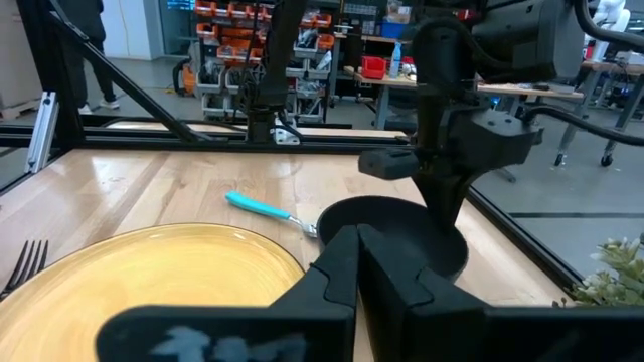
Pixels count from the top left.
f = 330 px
Query: If this photo were cropped to just its right half, would most of the plate at (151, 282) survive the crop?
Result: no
Query: To tow the plate at (151, 282) further from the centre of the photo, which side of it should the rope be tied to, right or left?
Result: left
